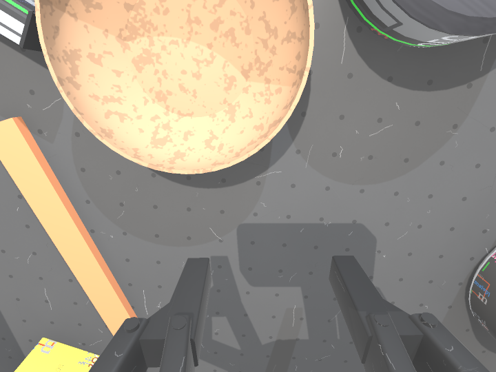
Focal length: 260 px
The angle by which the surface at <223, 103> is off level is 0°.
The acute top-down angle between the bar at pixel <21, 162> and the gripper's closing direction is 75°.
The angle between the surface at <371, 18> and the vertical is 0°.
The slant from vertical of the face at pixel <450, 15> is 45°.
